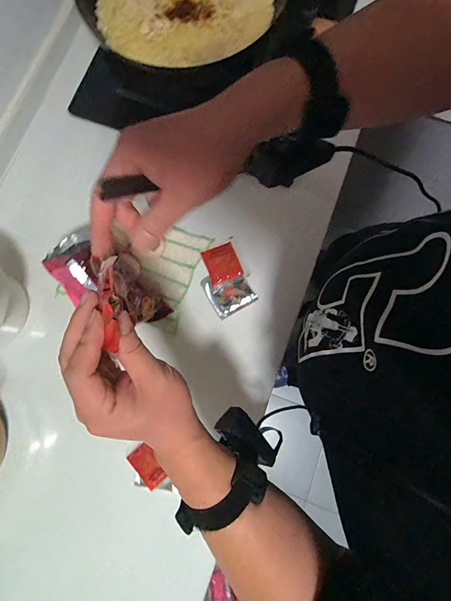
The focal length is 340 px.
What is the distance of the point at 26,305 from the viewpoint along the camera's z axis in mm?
590

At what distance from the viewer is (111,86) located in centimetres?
60.8

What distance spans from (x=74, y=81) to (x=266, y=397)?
0.65m

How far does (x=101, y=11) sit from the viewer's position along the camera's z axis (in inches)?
21.23

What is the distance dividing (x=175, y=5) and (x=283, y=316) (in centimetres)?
53.1

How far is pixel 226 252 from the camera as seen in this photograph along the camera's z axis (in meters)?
0.59

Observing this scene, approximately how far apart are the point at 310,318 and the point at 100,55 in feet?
1.84

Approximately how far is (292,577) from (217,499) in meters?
0.09

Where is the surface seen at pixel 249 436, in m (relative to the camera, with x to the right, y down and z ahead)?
(0.025, 0.140, 0.355)

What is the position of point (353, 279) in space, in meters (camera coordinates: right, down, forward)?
(0.126, -0.021, 0.335)

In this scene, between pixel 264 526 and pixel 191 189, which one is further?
pixel 264 526

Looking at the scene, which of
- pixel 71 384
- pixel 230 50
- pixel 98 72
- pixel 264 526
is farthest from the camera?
pixel 98 72

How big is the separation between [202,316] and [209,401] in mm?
136

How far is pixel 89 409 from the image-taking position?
23.6 centimetres

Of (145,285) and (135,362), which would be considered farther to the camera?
(145,285)

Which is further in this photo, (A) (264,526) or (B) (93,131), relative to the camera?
(B) (93,131)

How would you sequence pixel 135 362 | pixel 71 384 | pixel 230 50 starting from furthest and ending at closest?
pixel 230 50 > pixel 135 362 > pixel 71 384

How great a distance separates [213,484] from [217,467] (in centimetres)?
1.4

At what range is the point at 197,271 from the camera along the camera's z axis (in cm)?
58.5

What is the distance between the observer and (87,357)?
23.8 cm

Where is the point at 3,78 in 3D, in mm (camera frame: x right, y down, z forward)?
(-386, -385, 592)

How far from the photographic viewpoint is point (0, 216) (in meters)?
0.61

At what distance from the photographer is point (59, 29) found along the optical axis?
0.56m
